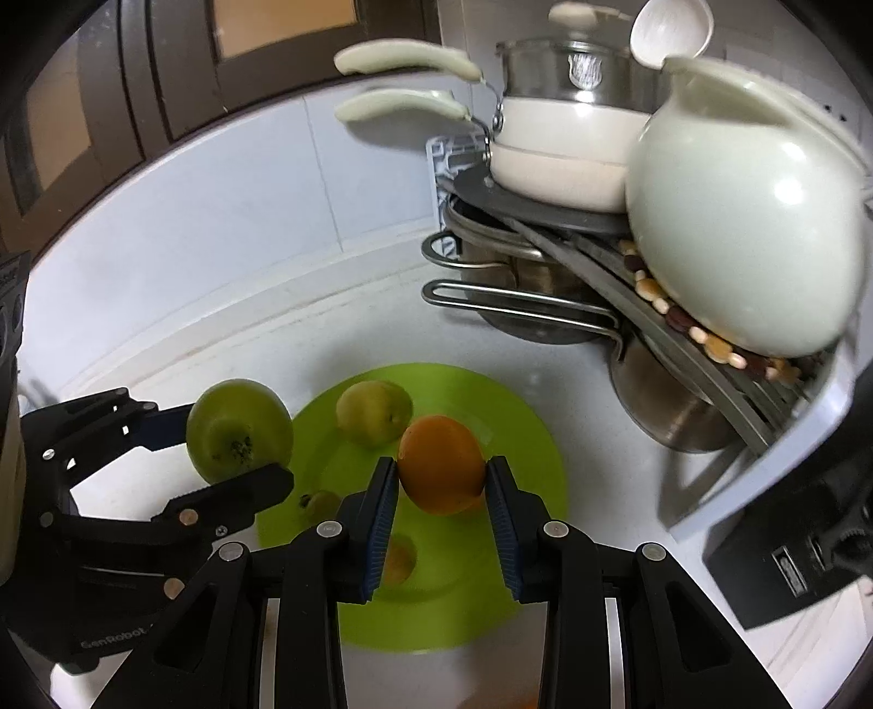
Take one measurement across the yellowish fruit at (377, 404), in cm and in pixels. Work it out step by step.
Physical span ≈ 5.2 cm
Opposite edges: (353, 442), (393, 382)
Span in pixels = sqrt((393 - 353)^2 + (442 - 382)^2) = 72 px
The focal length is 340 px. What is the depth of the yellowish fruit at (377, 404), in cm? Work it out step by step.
Distance from the camera = focal length * physical span / span in pixels = 340 * 5.2 / 72 = 24.6 cm
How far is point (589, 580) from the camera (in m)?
0.056
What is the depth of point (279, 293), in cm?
37.1
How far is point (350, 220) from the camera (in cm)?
36.2
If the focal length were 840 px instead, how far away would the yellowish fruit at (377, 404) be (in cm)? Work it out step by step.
Distance from the camera = focal length * physical span / span in pixels = 840 * 5.2 / 72 = 60.7 cm
